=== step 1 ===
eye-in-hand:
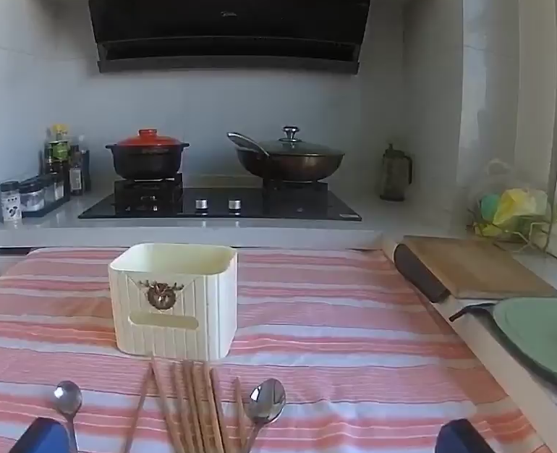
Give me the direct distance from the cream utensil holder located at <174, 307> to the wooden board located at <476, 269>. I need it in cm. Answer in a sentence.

The distance of the cream utensil holder located at <174, 307> from the wooden board located at <476, 269> is about 53.8 cm.

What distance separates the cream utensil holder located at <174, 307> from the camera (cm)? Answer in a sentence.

The distance from the camera to the cream utensil holder located at <174, 307> is 54.6 cm.

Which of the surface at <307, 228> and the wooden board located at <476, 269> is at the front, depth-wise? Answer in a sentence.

From the camera's viewpoint, the closer of the surface at <307, 228> and the wooden board located at <476, 269> is the wooden board located at <476, 269>.

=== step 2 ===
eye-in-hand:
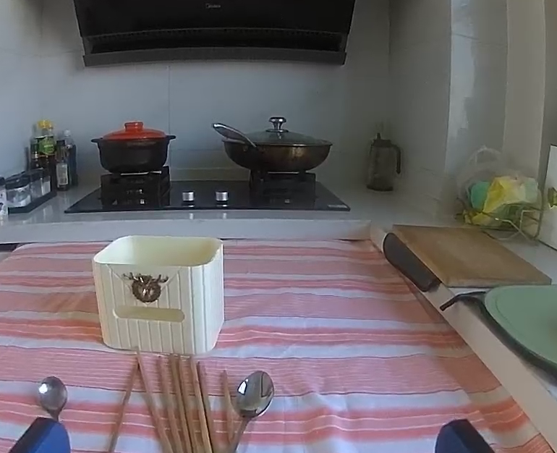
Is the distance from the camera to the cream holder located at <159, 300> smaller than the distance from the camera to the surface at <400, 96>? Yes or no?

yes

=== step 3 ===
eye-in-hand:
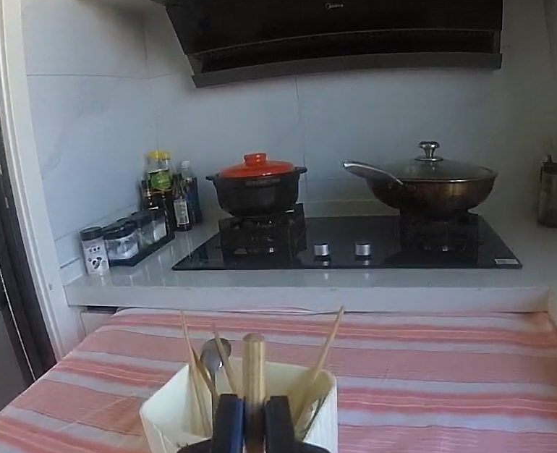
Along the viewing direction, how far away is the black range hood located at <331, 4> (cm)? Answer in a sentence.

Along the camera's viewing axis, the black range hood located at <331, 4> is 104.3 cm out.

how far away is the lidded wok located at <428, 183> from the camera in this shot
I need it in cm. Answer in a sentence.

Relative to the camera, the lidded wok located at <428, 183> sits at a depth of 87.6 cm.

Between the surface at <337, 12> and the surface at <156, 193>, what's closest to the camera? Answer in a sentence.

Of the surface at <337, 12> and the surface at <156, 193>, nearest the camera position is the surface at <337, 12>.

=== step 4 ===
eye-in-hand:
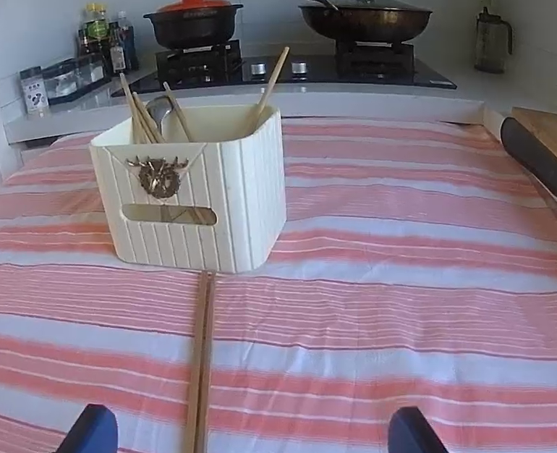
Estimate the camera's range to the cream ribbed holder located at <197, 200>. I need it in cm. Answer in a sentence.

The distance from the camera to the cream ribbed holder located at <197, 200> is 36.8 cm.

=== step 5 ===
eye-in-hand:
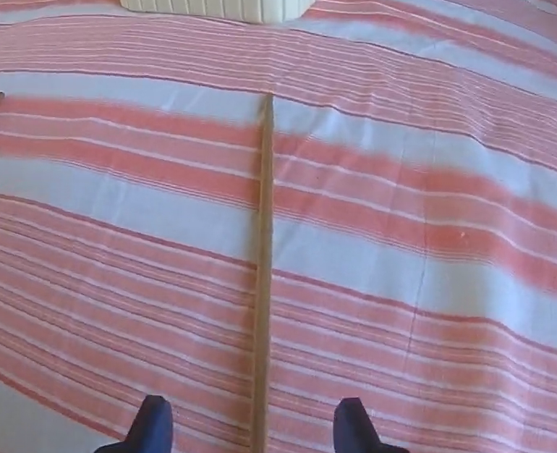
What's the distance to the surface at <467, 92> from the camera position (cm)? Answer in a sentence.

Seen from the camera, the surface at <467, 92> lies at a depth of 25.5 cm.

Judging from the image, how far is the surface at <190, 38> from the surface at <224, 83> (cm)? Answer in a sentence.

Measured point to point, the surface at <190, 38> and the surface at <224, 83> are 6.4 cm apart.

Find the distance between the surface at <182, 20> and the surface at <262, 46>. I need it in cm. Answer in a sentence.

The surface at <182, 20> and the surface at <262, 46> sit about 7.3 cm from each other.

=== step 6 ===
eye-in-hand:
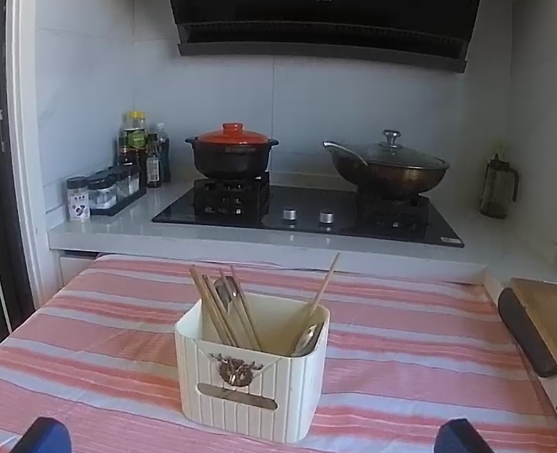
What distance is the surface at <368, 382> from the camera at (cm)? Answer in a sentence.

The surface at <368, 382> appears at a camera distance of 58.2 cm.

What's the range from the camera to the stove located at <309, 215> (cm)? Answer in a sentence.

The image puts the stove located at <309, 215> at a depth of 112.8 cm.

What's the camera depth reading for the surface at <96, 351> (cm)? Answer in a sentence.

Seen from the camera, the surface at <96, 351> lies at a depth of 61.3 cm.

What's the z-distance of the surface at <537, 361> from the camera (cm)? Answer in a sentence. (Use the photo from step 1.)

The image puts the surface at <537, 361> at a depth of 45.1 cm.

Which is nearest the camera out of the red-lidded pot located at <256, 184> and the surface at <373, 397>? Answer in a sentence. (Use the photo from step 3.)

Comparing the red-lidded pot located at <256, 184> with the surface at <373, 397>, the nearer to the camera is the surface at <373, 397>.

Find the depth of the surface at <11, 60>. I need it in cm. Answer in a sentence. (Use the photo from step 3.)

By my estimate, the surface at <11, 60> is 78.5 cm from the camera.

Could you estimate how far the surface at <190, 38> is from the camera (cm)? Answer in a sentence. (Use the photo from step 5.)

The surface at <190, 38> appears at a camera distance of 28.8 cm.

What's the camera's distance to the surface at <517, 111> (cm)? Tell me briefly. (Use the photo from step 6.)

The depth of the surface at <517, 111> is 122.1 cm.

